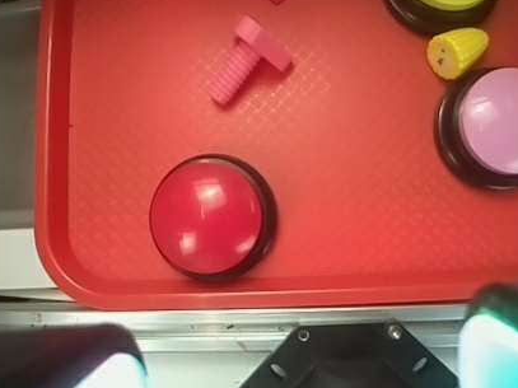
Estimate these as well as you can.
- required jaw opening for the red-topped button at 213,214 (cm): 7.9
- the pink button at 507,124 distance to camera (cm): 27.1
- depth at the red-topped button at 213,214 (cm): 25.7
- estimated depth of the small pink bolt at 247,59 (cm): 28.5
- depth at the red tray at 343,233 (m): 0.294
